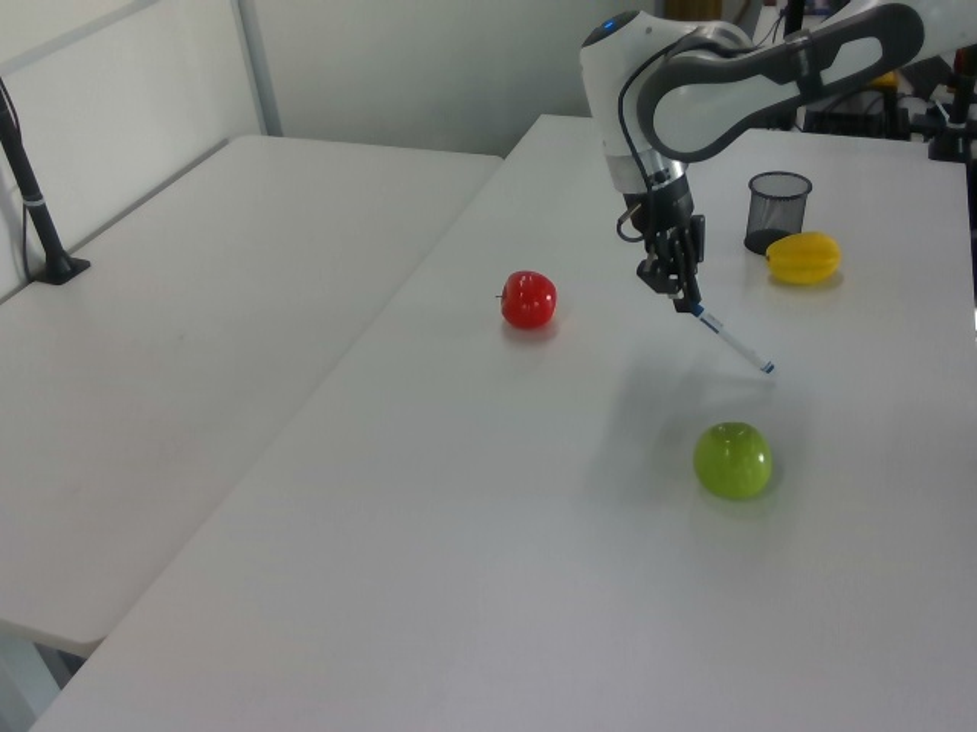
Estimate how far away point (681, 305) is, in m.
1.137
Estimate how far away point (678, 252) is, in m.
1.095
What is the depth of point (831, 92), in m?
0.848
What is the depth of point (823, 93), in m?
0.849
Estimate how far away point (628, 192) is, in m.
1.079
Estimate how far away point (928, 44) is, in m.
0.824
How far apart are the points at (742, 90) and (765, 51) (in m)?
0.040
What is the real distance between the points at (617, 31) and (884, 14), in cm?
26.0
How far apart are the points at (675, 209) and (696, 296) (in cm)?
14.4
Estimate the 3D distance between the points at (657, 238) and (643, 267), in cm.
3.7
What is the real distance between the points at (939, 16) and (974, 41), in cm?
5.3
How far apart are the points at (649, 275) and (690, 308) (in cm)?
9.3
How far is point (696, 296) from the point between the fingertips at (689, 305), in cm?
1.5
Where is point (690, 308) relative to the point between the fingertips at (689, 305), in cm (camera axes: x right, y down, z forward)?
-0.2, 0.5, -1.9
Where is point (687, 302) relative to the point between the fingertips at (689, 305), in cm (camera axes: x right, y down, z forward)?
-0.7, -0.2, -2.3
